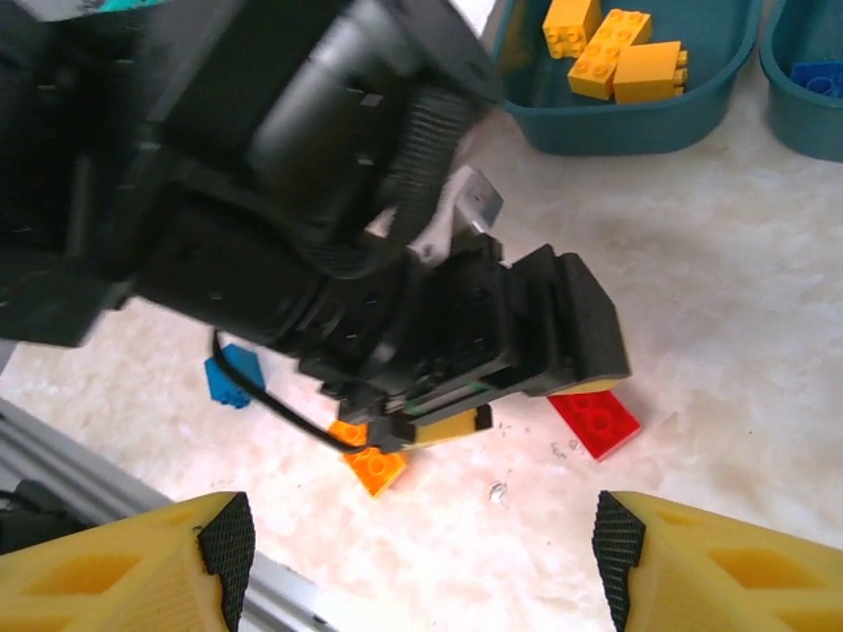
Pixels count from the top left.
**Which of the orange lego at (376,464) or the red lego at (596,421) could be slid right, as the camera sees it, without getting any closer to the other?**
The red lego.

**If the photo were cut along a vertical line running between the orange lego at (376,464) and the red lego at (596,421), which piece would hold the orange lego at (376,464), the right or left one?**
Left.

